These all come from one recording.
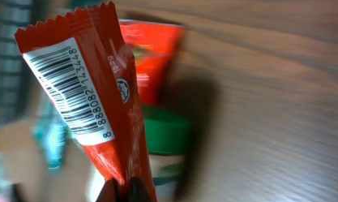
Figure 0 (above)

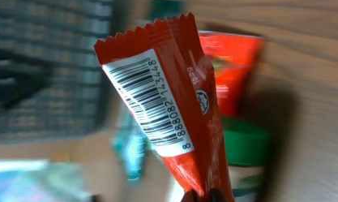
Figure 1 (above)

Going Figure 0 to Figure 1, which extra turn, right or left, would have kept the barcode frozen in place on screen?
right
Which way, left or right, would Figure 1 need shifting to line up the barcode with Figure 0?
left
